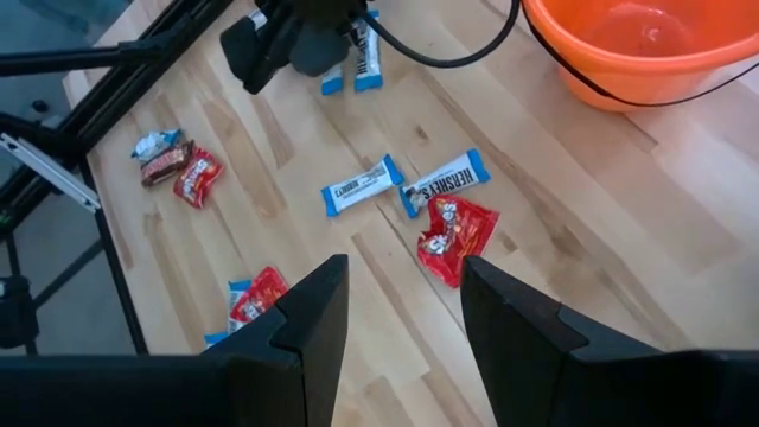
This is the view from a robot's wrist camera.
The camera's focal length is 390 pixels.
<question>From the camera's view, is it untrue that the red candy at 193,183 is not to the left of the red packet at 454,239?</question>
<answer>Yes.</answer>
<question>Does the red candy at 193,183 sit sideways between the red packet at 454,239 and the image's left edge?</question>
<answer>Yes.</answer>
